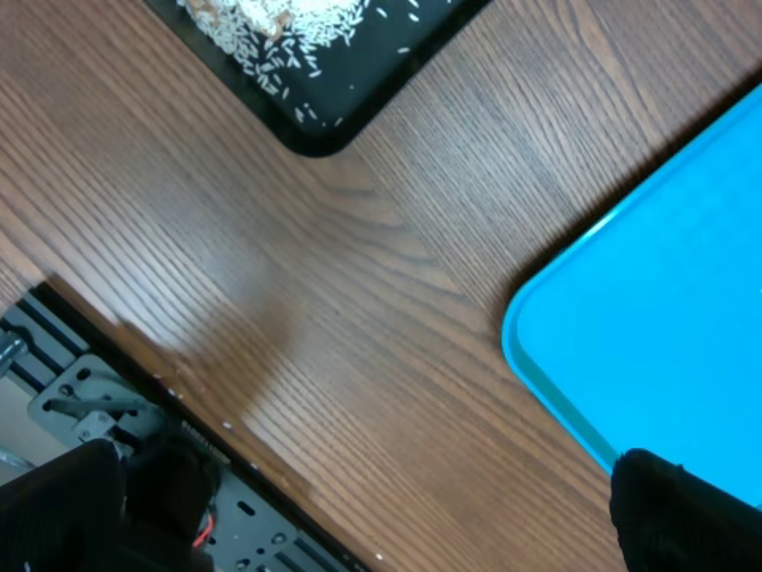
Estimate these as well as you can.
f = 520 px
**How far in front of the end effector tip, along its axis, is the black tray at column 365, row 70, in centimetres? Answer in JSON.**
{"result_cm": 25.6}

